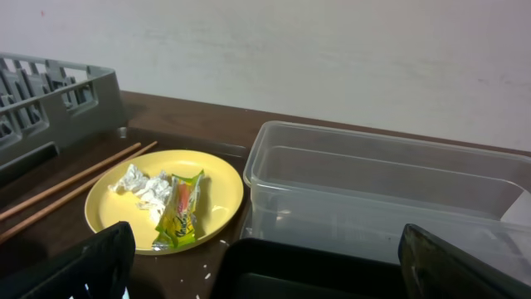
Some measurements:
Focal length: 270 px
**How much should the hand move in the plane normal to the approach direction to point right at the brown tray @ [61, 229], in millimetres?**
left 223, down 133

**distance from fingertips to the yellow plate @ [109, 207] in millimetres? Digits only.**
297

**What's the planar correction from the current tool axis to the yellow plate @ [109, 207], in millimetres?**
left 187, down 128

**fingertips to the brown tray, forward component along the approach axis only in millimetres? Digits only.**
157

